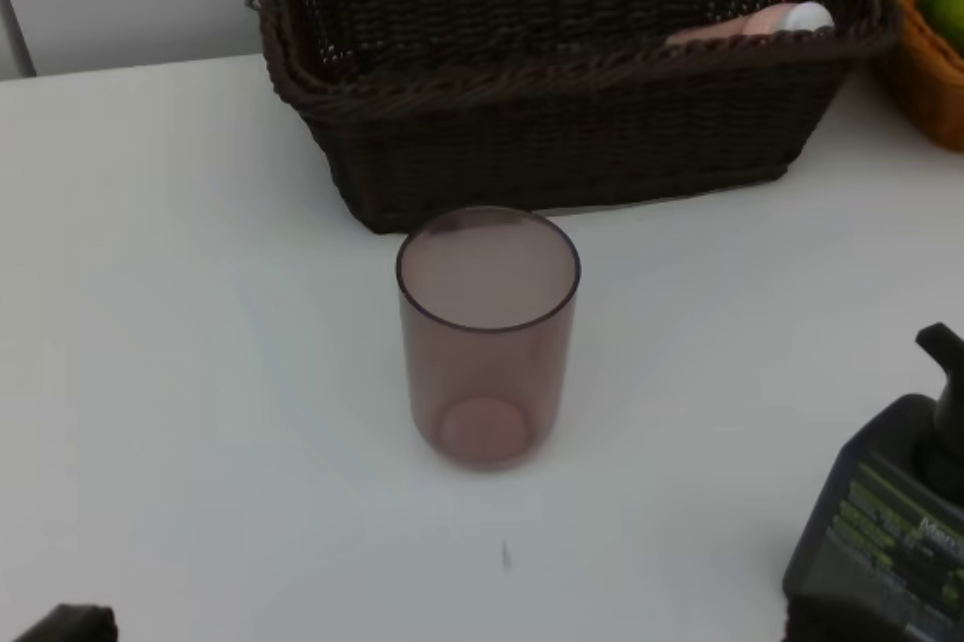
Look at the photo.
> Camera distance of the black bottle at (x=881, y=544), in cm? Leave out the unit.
34.8
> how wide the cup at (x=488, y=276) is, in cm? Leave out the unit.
6.3
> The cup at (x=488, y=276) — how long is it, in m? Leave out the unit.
0.109
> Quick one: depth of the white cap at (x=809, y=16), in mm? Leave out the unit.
514
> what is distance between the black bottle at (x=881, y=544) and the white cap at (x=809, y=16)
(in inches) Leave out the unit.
11.2
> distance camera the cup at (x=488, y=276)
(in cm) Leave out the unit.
43.0
